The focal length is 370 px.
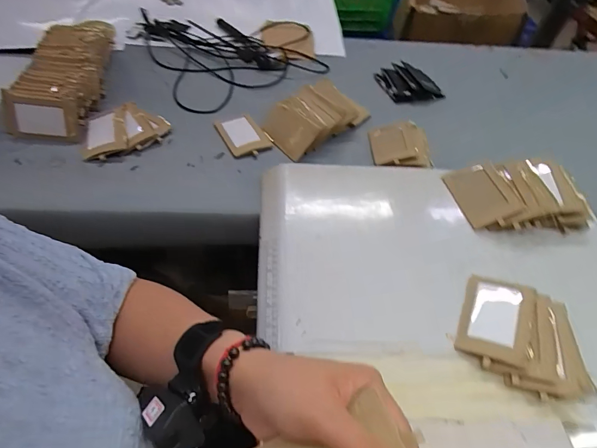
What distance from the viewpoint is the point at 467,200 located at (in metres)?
0.566

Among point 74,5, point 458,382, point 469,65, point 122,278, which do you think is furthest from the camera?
point 469,65

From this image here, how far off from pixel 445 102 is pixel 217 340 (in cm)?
128.4

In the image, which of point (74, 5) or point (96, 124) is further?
point (74, 5)

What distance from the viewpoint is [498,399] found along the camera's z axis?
40.6cm

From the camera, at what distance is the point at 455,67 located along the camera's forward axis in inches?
45.49

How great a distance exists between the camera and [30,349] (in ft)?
0.764

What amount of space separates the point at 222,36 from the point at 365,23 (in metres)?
1.446

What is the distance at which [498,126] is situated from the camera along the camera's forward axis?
1369 millimetres

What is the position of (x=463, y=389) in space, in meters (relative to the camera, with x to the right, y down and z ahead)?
(0.182, 0.183, 0.411)

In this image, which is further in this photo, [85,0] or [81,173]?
[85,0]

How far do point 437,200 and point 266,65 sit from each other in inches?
19.73

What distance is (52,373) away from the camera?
0.236m

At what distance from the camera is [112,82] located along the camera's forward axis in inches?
29.74

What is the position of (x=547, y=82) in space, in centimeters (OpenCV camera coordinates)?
(78.0, -44.5, 118.1)

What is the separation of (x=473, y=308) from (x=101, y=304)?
1.366 ft

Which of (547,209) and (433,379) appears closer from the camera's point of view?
(433,379)

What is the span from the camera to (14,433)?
0.676 feet

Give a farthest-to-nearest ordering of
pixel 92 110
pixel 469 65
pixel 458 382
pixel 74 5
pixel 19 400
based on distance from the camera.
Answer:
pixel 469 65 → pixel 74 5 → pixel 92 110 → pixel 458 382 → pixel 19 400

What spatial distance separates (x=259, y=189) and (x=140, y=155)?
222mm

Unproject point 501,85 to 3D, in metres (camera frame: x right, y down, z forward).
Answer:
(0.660, -0.450, 1.219)

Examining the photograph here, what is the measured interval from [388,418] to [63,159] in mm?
624

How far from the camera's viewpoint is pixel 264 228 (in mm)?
548
